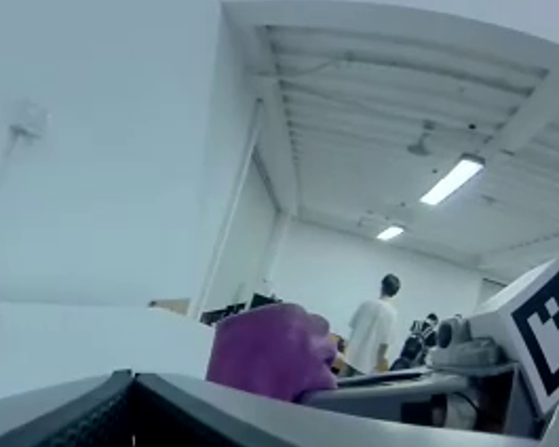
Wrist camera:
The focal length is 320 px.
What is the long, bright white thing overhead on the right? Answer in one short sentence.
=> It's a ceiling light that is switched on.
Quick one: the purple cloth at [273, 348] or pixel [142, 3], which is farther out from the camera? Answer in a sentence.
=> Pixel [142, 3] sits farther back.
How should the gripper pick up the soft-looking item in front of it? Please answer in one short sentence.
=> Pinch a raised fold of the purple cloth gently and lift it slowly so it doesn't snag.
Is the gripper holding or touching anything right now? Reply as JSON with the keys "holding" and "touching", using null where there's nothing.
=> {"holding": null, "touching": null}
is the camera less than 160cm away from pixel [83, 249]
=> yes
